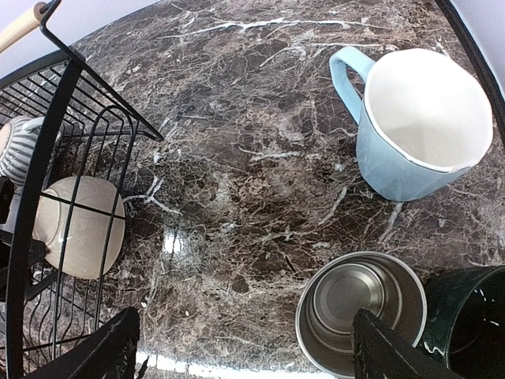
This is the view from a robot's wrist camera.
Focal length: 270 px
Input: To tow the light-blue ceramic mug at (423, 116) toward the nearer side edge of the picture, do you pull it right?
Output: yes
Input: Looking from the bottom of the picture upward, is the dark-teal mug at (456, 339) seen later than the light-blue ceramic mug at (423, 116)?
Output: no
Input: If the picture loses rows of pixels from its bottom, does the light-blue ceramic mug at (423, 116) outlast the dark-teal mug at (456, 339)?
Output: yes
